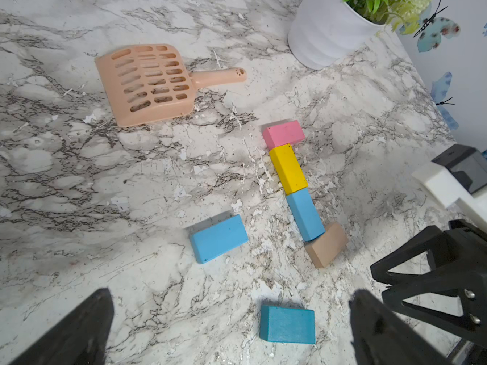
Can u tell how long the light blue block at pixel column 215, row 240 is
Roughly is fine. 59 mm
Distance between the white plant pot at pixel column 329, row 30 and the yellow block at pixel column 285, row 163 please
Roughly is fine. 208 mm
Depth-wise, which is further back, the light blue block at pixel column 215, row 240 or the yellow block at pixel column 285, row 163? The yellow block
